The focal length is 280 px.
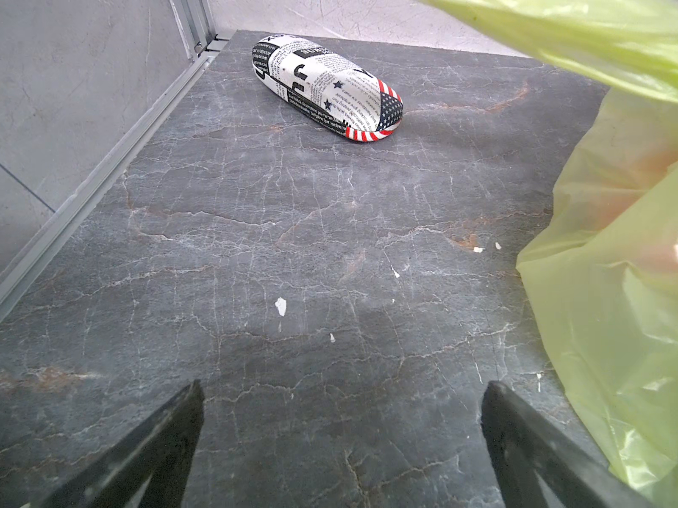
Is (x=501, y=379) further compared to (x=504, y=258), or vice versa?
(x=504, y=258)

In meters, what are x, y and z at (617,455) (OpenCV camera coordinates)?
(0.125, 0.085, 0.129)

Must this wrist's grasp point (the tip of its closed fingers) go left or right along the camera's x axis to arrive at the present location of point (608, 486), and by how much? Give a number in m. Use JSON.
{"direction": "right", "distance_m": 0.051}

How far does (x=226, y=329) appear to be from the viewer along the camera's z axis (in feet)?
0.517

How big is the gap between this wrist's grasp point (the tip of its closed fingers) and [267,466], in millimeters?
59

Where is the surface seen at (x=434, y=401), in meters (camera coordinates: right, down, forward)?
(0.047, 0.067, 0.141)

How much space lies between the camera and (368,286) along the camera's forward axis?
0.171m

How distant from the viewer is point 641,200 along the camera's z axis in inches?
4.19

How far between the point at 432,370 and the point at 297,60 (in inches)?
9.31

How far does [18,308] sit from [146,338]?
7.9cm

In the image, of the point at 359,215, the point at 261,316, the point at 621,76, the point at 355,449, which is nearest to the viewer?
the point at 621,76

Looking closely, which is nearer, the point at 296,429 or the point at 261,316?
the point at 296,429

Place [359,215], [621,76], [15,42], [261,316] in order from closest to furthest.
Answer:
[621,76] < [261,316] < [359,215] < [15,42]

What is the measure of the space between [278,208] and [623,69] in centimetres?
17.7

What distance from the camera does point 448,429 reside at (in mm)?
135

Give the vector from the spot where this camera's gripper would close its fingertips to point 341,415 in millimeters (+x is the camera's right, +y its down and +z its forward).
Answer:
(0, 24, 40)

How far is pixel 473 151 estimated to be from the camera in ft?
0.768

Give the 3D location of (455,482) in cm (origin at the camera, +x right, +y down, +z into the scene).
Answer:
(5.0, 9.2, 12.5)

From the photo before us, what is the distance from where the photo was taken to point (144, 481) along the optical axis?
0.071 metres

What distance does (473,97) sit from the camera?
0.906 ft

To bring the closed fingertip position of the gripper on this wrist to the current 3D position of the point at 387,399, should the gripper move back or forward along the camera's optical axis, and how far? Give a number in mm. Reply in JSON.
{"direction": "forward", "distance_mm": 44}

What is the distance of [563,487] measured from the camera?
0.062 m

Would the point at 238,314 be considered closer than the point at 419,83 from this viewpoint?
Yes

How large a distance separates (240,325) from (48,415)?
9.0cm

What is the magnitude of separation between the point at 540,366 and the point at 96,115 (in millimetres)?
421

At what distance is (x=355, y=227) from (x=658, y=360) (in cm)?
15.0

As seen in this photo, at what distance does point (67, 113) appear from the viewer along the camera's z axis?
0.857 feet
